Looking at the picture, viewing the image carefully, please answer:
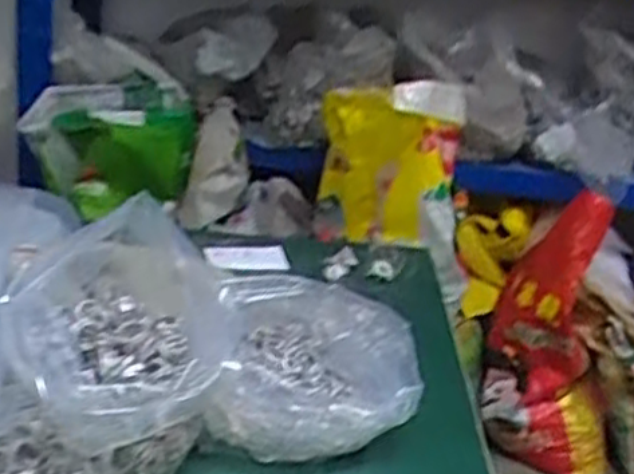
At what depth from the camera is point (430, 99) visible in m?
1.633

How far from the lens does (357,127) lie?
164.0 cm

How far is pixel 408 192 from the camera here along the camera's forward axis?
170.9 cm

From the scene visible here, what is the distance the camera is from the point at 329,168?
5.847 ft

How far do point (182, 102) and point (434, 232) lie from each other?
69.0 cm

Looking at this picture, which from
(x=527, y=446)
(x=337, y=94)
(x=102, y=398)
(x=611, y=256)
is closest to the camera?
(x=102, y=398)

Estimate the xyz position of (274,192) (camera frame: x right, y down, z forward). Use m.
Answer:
(-0.095, -0.099, 1.954)

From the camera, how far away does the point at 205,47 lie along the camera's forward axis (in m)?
1.913

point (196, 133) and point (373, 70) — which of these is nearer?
point (373, 70)

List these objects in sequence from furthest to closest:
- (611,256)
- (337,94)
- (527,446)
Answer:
1. (611,256)
2. (527,446)
3. (337,94)

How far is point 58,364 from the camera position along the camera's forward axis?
48.9 centimetres

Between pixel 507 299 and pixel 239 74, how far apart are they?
2.488 feet

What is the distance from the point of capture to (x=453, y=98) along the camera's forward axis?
168.3cm

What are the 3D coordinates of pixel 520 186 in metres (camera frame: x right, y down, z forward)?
(0.444, -0.110, 1.961)

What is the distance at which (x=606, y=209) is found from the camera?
1.714 m

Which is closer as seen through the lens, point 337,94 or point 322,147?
point 337,94

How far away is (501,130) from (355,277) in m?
1.121

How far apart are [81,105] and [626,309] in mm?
1198

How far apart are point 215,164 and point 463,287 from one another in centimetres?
56.9

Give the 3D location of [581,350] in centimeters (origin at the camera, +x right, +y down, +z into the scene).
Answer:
(53.9, 23.2, 183.7)

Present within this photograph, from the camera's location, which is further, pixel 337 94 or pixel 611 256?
pixel 611 256

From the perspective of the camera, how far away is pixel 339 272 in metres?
0.842

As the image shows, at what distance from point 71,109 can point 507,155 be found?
929 millimetres
